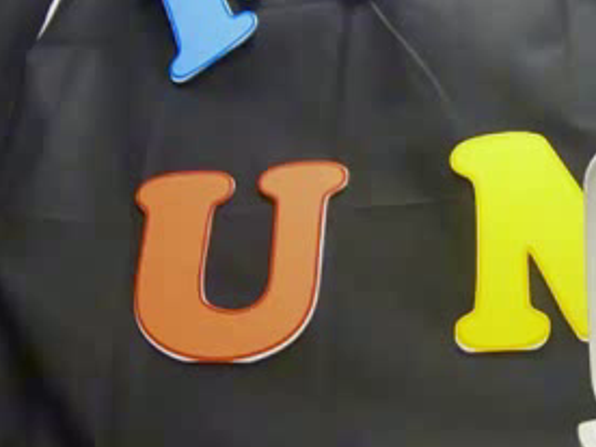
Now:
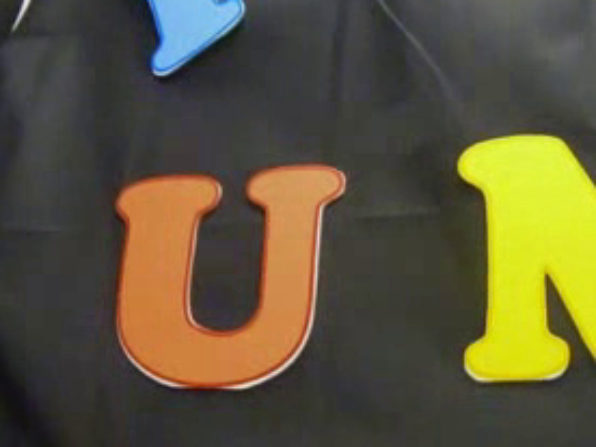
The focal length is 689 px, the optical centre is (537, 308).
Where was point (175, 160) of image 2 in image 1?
[192, 157]
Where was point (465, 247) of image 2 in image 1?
[456, 232]
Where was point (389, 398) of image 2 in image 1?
[386, 369]
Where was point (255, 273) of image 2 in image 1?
[265, 257]
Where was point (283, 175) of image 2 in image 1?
[292, 170]
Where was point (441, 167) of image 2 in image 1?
[435, 162]
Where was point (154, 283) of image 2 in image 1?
[170, 268]
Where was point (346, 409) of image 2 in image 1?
[346, 378]
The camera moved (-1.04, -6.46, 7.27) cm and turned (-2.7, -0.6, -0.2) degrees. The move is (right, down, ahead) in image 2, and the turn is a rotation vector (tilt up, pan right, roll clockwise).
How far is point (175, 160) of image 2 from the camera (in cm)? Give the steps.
In image 1: (192, 157)
Lens distortion: too large to triangulate
Estimated depth ≈ 74.4 cm
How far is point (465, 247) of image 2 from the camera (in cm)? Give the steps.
In image 1: (456, 232)
Lens distortion: too large to triangulate
Estimated depth ≈ 71.8 cm
